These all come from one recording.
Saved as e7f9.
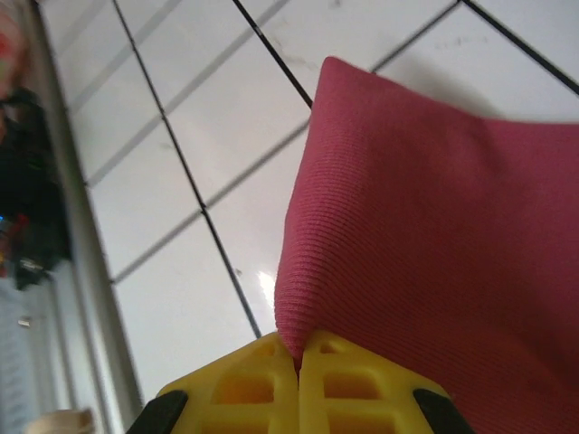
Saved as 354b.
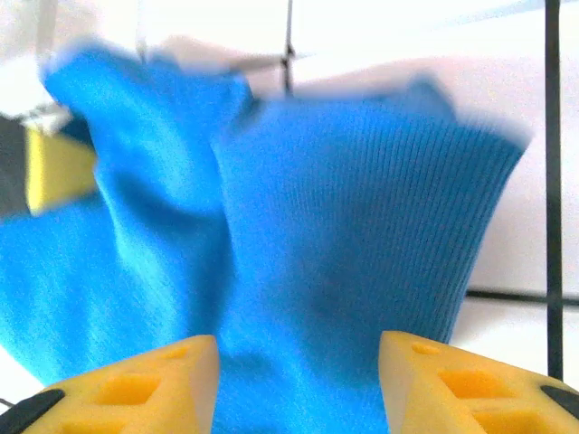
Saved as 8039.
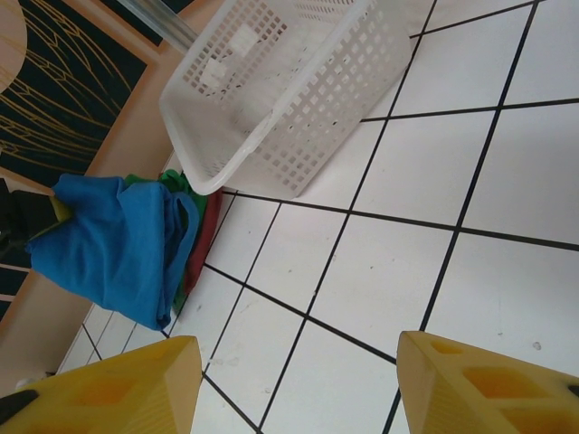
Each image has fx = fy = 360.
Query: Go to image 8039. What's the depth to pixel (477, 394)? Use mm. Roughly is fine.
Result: 61 millimetres
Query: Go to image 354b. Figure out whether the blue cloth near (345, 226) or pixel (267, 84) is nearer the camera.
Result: The blue cloth near (345, 226)
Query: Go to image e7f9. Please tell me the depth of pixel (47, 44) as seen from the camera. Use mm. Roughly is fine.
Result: 420 millimetres
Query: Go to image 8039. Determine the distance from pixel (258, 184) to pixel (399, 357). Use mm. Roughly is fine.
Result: 252 millimetres
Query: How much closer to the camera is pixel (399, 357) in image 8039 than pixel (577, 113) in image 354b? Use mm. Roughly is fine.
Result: 24 millimetres
